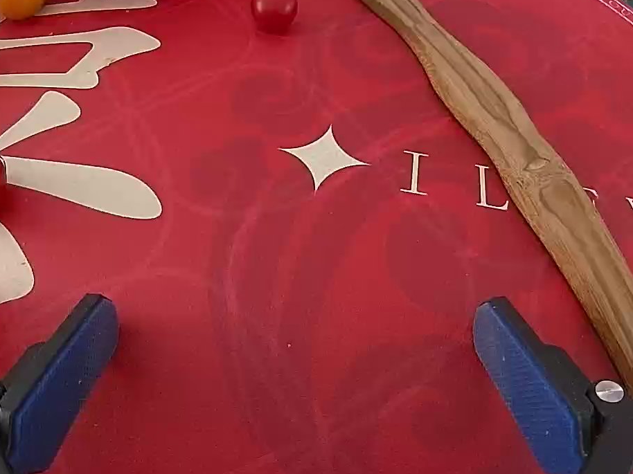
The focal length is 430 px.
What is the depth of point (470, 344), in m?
0.11
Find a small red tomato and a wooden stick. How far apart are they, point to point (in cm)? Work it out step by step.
Small red tomato: at (272, 4), depth ≈ 17.8 cm
Wooden stick: at (541, 185), depth ≈ 12.9 cm
Gap in the image plane ≈ 12.3 cm
Depth gap = 17.8 − 12.9 = 4.9 cm
Straight-line distance = √(gap in the image plane² + depth gap²) = √(12.3² + 4.9²) = 13.2 cm
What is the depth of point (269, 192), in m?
0.14
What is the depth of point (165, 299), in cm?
11.5
